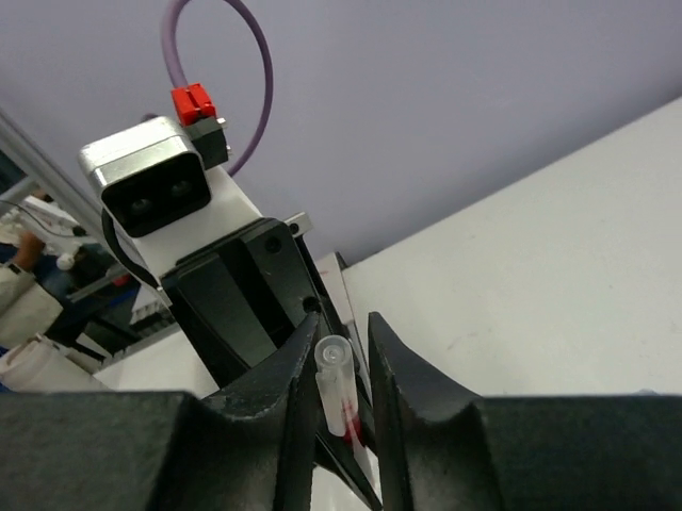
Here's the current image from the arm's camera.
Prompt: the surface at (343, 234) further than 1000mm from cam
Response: No

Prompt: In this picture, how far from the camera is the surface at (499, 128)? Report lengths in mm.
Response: 720mm

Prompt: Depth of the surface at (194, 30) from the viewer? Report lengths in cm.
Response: 55.5cm

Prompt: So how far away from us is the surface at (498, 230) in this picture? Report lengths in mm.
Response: 670mm

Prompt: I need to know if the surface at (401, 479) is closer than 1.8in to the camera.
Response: No

